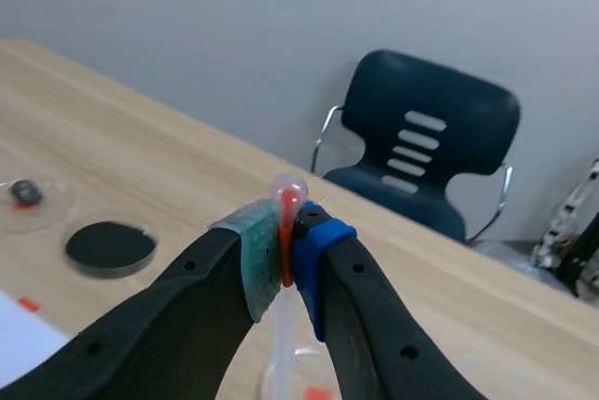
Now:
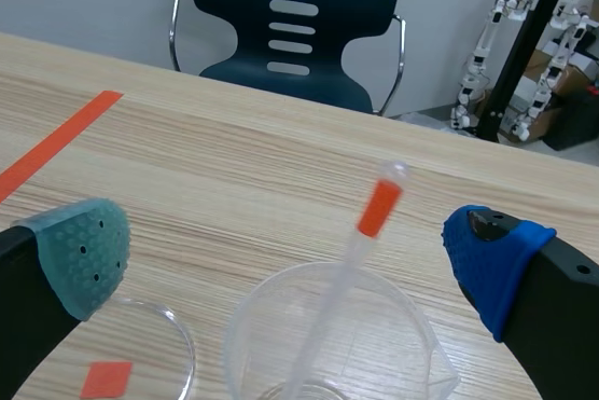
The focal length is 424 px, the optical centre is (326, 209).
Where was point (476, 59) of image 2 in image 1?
[567, 207]
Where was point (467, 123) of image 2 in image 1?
[548, 263]
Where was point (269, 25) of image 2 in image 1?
[393, 148]
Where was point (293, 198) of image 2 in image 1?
[427, 309]
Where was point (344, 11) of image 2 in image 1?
[459, 151]
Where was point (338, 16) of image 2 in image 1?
[453, 154]
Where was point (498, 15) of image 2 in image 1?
[595, 174]
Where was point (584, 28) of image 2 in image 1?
out of view
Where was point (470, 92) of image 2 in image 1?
[556, 235]
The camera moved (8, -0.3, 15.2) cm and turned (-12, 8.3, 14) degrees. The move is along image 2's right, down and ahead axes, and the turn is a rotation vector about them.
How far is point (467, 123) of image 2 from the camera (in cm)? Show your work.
Same point in image 1: (548, 263)
Lens distortion: small
Corrected for the turn = (548, 263) rotated by (12, -8.3, -14) degrees = (472, 129)
Disparity in y = 129 − 123 = 6 px, too small to triangulate
Estimated depth ≈ 169.0 cm
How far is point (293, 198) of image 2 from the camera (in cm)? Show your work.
Same point in image 1: (427, 309)
Lens distortion: small
Corrected for the turn = (427, 309) rotated by (12, -8.3, -14) degrees = (372, 199)
Disparity in x = 372 − 293 = 79 px
Pixels from centre = 372 − 326 = 46 px
Depth = (focal length × move right − pixels from centre × move ahead) / disparity = (424 × 8 − 46 × 15.2) / 79 = (3392 − 699.2) / 79 = 2692.8 / 79 = 34.1 cm
